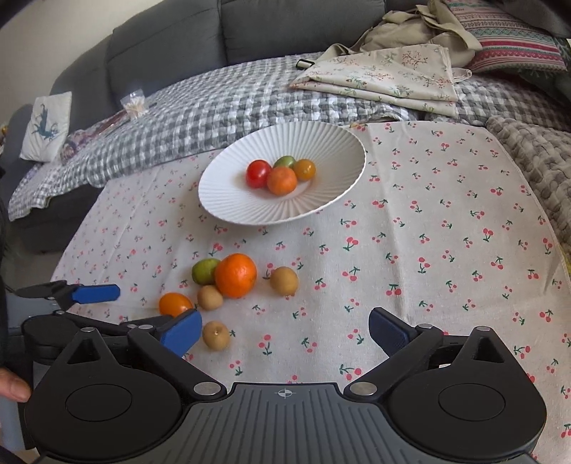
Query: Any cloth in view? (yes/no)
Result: yes
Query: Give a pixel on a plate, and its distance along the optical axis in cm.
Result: (228, 200), 32.1cm
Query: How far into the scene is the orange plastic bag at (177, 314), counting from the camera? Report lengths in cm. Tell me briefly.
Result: I don't see any orange plastic bag in this image.
